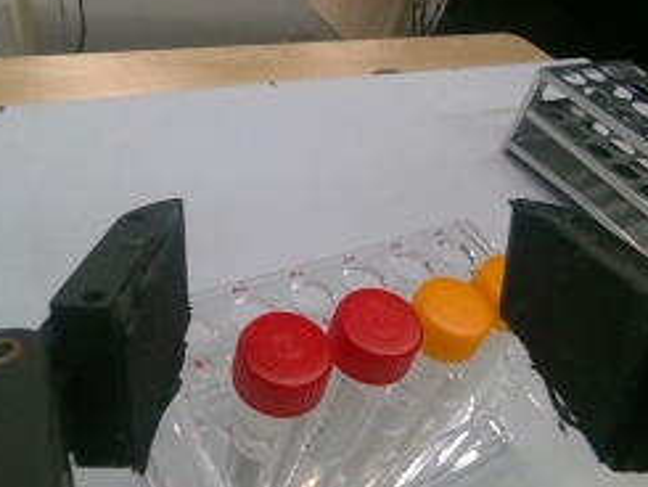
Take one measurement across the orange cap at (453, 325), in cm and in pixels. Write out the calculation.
Real size ≈ 2.2 cm
Edge pixels: (453, 279), (453, 361)
Apparent size = 361 − 279 = 82 px
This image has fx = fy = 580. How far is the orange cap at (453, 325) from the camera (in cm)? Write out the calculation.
Depth = focal length × real size ÷ apparent size = 580 × 2.2 ÷ 82 = 15.6 cm
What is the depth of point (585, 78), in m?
0.406
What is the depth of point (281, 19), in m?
2.258
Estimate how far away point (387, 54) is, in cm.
59.6
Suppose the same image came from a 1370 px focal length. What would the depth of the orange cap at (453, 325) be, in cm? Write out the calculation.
Depth = focal length × real size ÷ apparent size = 1370 × 2.2 ÷ 82 = 36.8 cm
